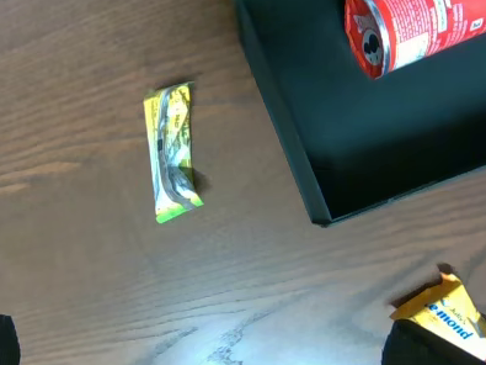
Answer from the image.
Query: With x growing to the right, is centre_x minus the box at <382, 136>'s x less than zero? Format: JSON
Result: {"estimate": "yes"}
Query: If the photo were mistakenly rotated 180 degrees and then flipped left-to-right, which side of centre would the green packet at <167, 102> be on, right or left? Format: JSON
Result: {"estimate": "left"}
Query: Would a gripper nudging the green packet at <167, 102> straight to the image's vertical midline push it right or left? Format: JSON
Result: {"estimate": "right"}
